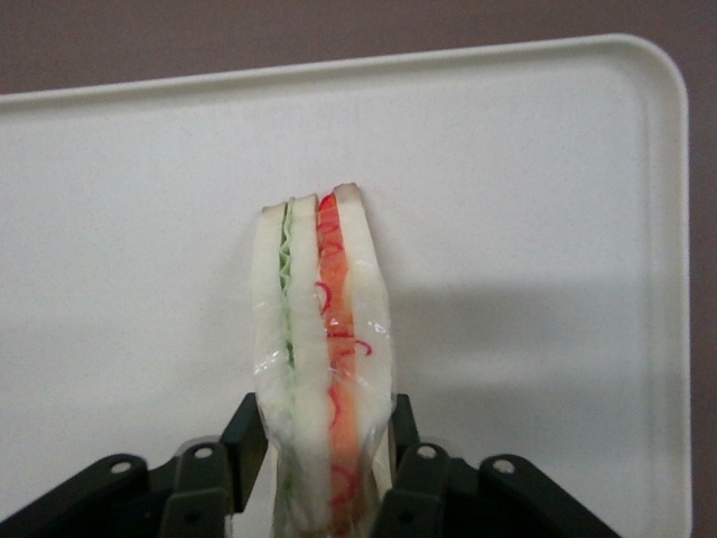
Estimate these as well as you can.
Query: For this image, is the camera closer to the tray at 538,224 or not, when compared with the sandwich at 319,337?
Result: No
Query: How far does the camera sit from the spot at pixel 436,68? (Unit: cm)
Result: 20.0 cm
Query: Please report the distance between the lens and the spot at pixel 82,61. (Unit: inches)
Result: 8.0 in
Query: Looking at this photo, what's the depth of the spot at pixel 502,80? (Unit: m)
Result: 0.200 m
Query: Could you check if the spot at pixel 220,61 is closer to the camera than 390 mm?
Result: Yes
